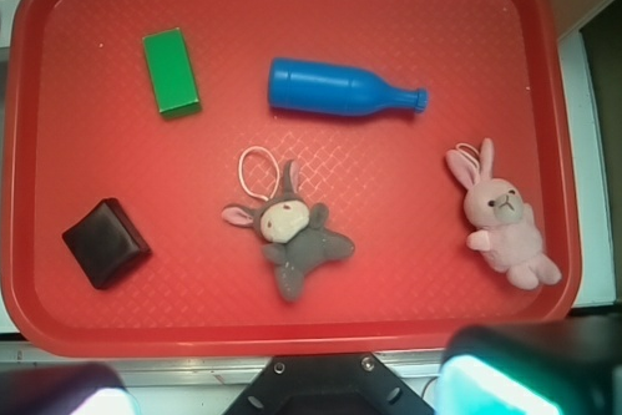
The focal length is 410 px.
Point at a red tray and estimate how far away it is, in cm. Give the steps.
Position in the image: (289, 325)
Opposite edges: (4, 157), (568, 139)
Span in pixels = √((568 − 4)² + (157 − 139)²) = 564 px
Real span ≈ 41.9 cm
Distance = focal length × real span / span in pixels = 410 × 41.9 / 564 = 30.5 cm
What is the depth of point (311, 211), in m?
0.275
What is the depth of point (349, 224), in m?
0.302
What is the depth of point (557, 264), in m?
0.299
